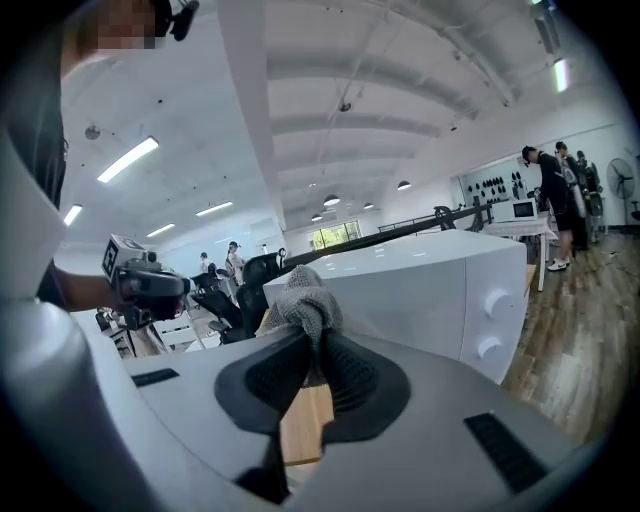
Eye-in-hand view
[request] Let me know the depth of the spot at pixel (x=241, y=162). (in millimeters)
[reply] 3447mm
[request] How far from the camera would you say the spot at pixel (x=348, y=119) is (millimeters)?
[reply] 2843mm
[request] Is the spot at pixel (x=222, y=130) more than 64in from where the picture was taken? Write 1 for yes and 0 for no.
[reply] 1
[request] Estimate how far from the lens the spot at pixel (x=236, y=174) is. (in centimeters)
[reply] 387.0cm
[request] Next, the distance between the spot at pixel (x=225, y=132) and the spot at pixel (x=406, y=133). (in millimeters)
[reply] 4864mm
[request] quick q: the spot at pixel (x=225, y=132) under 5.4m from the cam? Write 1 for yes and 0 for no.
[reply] 1
